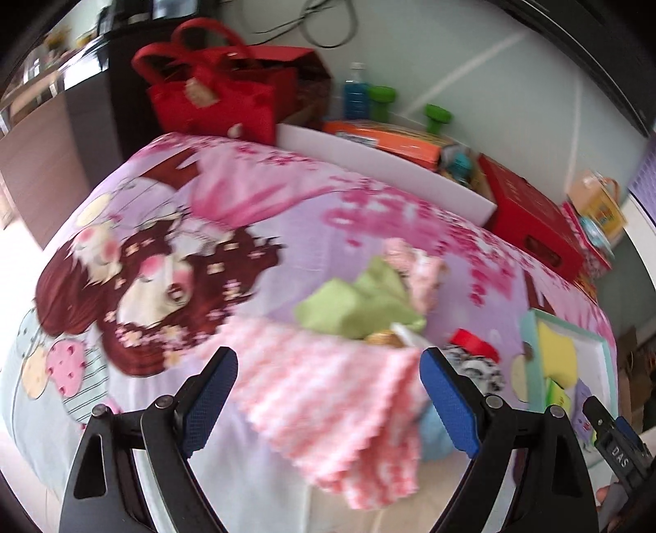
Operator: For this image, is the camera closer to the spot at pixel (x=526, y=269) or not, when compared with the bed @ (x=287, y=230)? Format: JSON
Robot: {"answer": false}
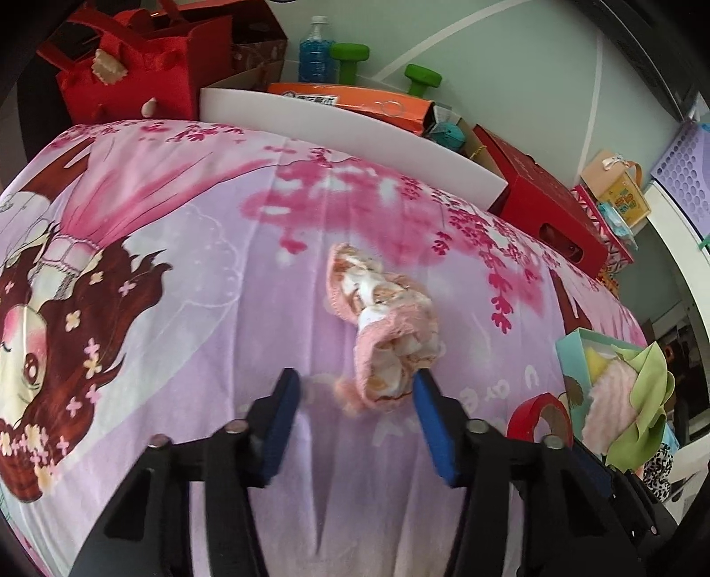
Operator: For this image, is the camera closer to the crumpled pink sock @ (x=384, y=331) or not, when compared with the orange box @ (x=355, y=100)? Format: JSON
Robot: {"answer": true}
